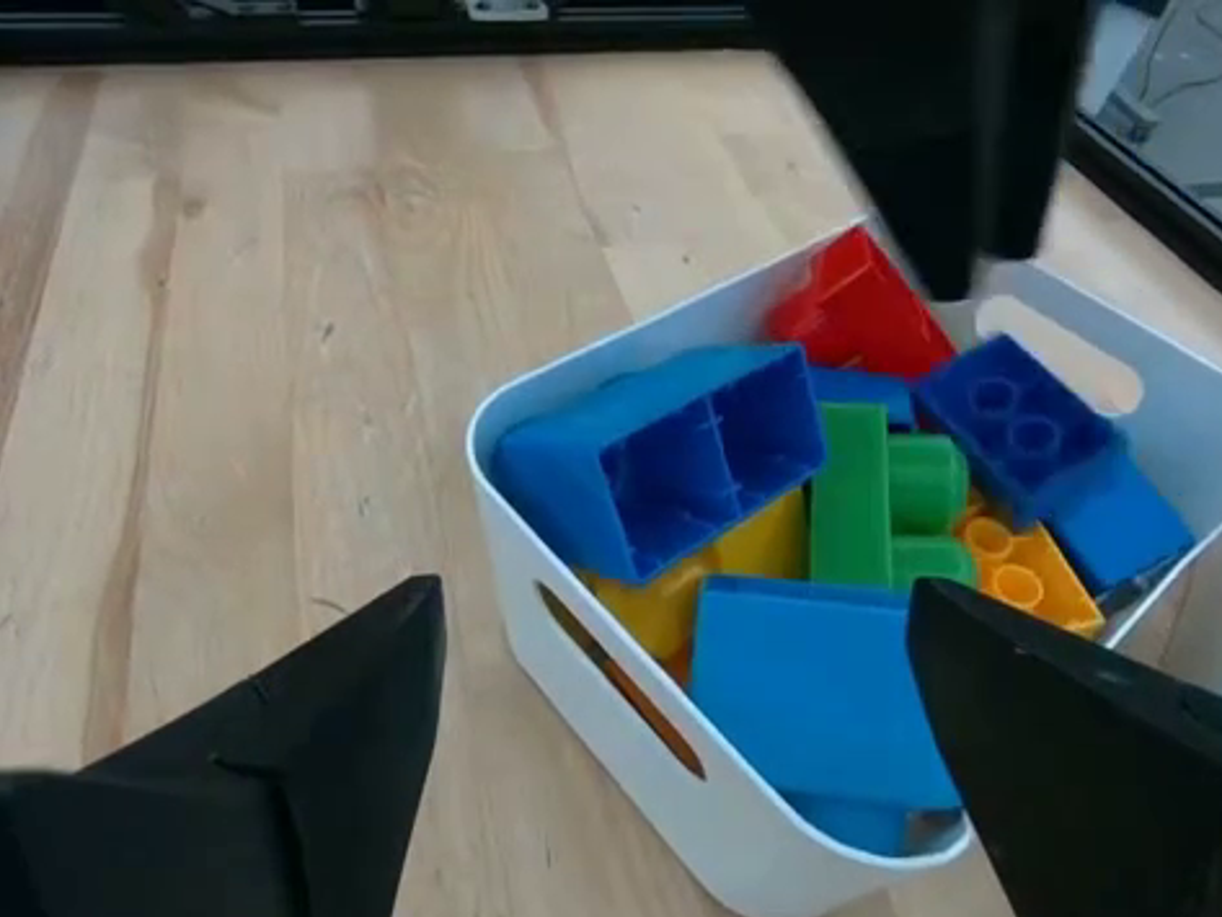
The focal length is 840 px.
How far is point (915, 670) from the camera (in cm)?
10.6
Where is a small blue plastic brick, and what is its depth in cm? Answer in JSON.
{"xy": [1039, 443], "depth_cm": 22.7}
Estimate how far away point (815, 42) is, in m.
0.153
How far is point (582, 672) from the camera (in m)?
0.199
